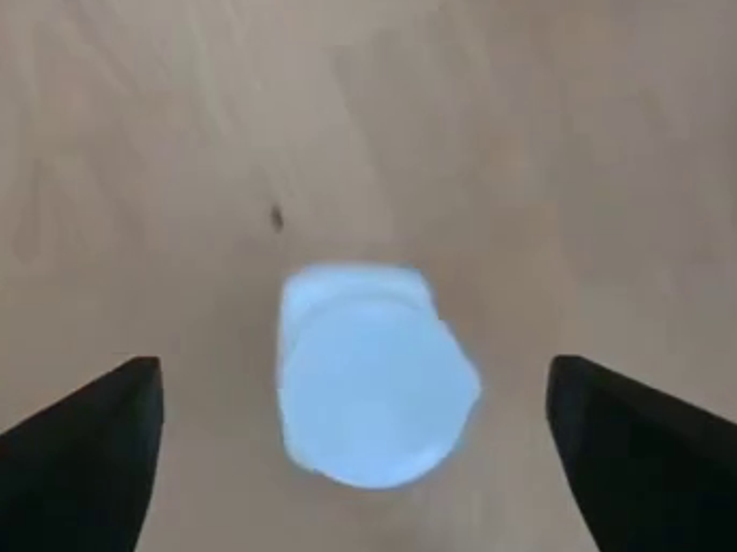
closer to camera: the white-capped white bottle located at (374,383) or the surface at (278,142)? The white-capped white bottle located at (374,383)
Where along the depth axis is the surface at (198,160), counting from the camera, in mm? Around 215 millimeters
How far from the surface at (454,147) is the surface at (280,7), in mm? Around 71 millimeters
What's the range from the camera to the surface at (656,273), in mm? Around 239 millimeters
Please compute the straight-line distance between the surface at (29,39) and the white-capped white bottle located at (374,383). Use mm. Around 158 millimeters
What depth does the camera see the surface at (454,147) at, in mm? Around 227 millimeters
